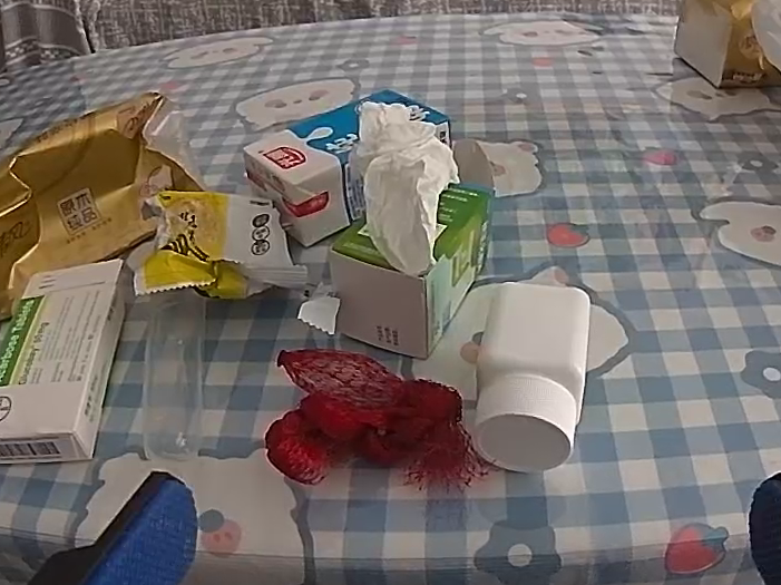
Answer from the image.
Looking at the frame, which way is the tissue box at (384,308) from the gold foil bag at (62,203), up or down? down
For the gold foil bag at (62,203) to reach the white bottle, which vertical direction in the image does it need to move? down
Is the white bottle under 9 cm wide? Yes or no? Yes.
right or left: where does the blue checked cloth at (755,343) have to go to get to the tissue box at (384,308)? left
